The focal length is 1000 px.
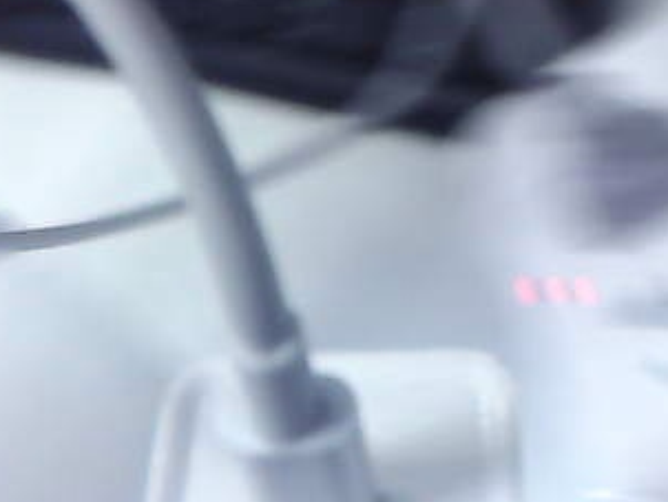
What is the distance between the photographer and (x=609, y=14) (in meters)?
0.24

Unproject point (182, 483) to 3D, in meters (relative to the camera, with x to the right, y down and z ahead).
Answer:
(-0.013, 0.020, 0.091)

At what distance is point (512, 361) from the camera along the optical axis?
0.24 metres

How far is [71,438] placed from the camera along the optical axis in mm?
321

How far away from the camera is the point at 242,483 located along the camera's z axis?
90 mm

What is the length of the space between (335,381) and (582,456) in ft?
0.51

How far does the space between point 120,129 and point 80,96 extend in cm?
2.8

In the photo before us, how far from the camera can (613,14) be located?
0.787 feet

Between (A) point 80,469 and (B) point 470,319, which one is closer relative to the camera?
(B) point 470,319

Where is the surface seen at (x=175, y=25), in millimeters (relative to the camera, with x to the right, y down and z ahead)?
(-45, -64, 292)

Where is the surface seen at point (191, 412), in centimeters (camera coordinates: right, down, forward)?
(-1.3, 1.5, 9.4)

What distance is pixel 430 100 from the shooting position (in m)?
0.24

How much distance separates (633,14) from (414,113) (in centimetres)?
6.0

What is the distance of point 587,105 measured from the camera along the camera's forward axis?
0.20 metres

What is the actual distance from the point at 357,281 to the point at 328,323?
14mm

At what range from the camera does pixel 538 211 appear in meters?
0.21

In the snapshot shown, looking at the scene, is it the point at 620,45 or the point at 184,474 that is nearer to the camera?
the point at 184,474

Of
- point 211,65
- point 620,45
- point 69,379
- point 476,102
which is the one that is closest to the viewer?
point 620,45

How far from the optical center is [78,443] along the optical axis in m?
0.32

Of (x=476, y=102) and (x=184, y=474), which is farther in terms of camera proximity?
(x=476, y=102)

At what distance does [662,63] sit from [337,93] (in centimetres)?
9.1

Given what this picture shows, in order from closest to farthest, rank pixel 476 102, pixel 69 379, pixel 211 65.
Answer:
pixel 476 102 < pixel 211 65 < pixel 69 379

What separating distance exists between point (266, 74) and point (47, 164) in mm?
121
